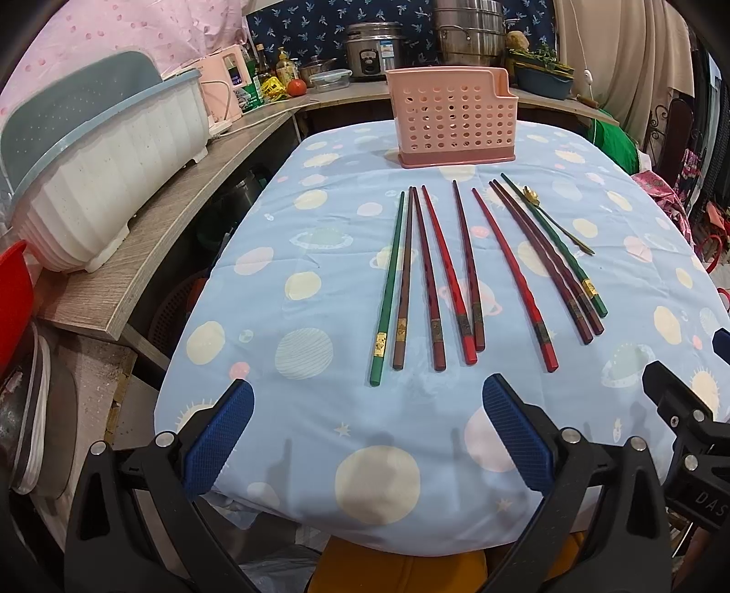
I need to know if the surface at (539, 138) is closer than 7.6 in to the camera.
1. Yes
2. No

2

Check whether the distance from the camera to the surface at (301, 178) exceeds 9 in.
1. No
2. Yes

2

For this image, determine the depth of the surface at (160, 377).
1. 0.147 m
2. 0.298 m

2

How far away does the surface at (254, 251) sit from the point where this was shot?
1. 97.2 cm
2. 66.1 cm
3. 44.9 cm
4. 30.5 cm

4

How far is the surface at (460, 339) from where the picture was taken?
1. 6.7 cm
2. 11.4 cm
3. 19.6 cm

3

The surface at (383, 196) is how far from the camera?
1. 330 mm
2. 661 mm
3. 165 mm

1

